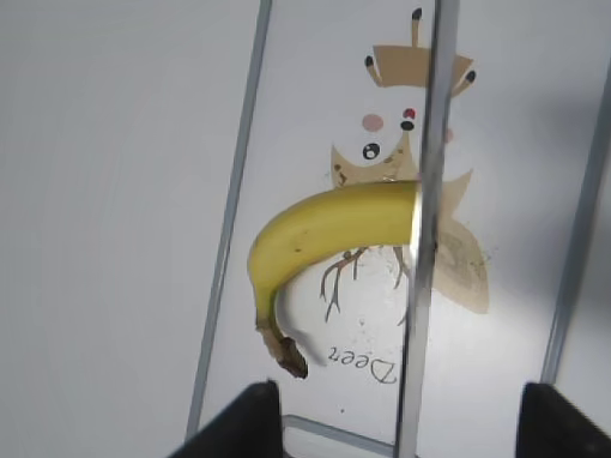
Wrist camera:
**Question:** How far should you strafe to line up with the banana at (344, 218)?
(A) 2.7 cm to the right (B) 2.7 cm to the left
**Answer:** B

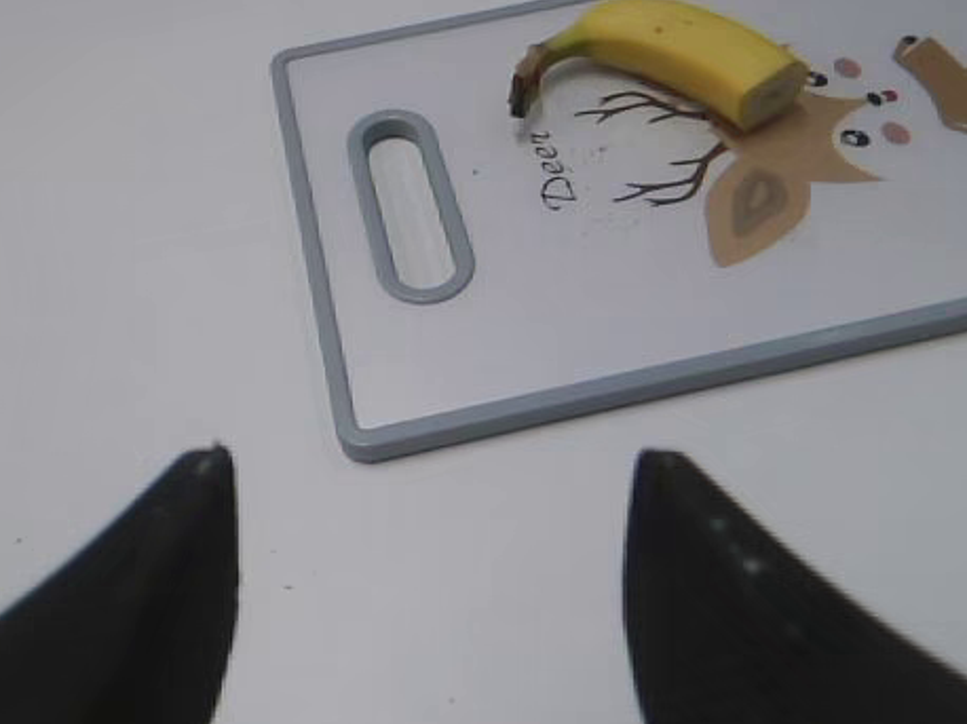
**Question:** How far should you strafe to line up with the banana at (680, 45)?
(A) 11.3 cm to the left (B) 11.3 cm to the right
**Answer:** B

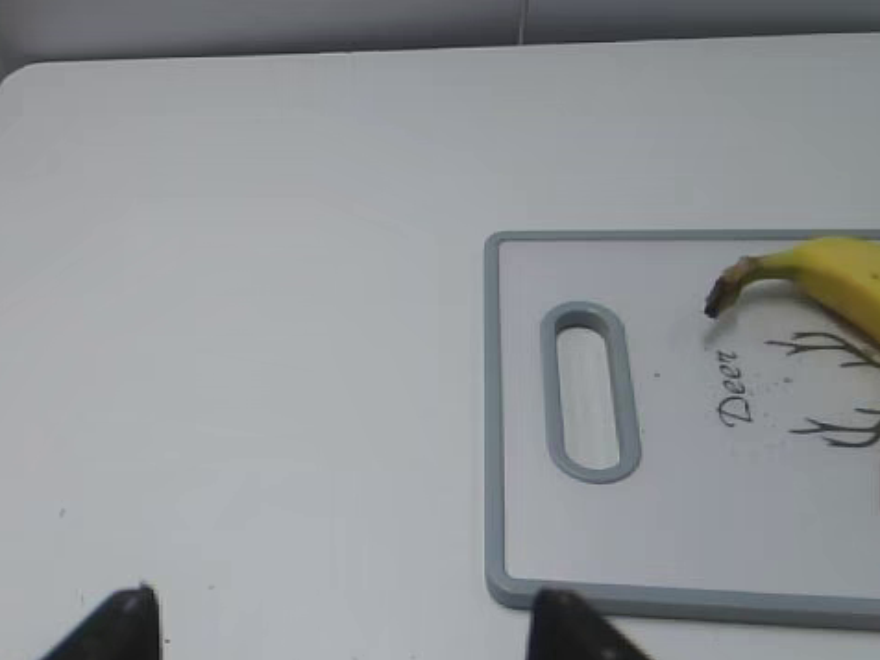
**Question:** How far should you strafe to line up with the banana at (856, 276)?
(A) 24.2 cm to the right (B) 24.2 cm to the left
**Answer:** A

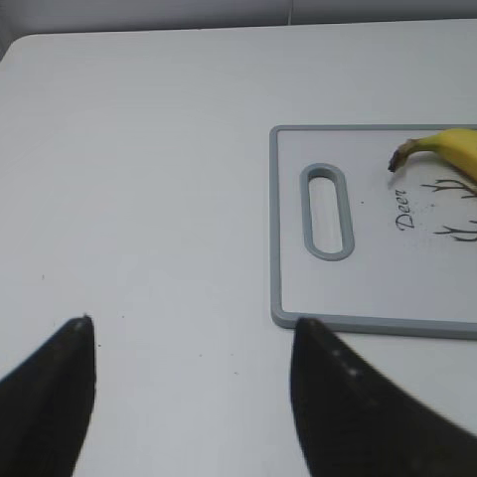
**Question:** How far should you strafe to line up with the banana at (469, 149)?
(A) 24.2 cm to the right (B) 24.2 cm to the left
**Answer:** A

